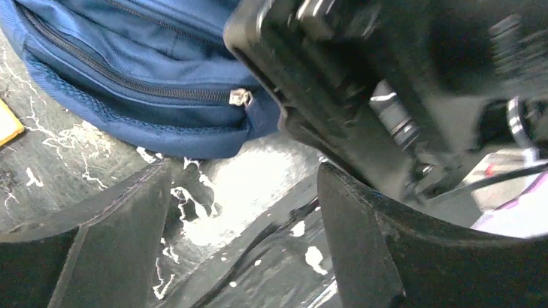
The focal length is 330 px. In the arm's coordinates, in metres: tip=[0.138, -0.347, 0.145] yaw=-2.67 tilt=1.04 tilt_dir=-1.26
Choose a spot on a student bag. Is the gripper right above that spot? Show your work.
Student bag: pixel (130, 38)
Going straight down, the gripper lands at: (202, 171)
Gap right in the image ~ -0.057 m
Gap up in the image ~ 0.081 m
Image right, in the arm's axes = (cos(yaw), sin(yaw)) = (cos(-2.67), sin(-2.67)) = (-0.891, -0.454)
Image up, in the arm's axes = (-sin(yaw), cos(yaw)) = (0.454, -0.891)
Move = gap right * image right + gap up * image up = -0.057 * (-0.891, -0.454) + 0.081 * (0.454, -0.891) = (0.088, -0.046) m
Target = tip + move = (0.138, -0.347) + (0.088, -0.046) = (0.226, -0.393) m
Distance to move = sqrt(0.088**2 + (-0.046)**2) = 0.099 m
Lined up (within 0.02 m)? 0.099 >= 0.02, so no
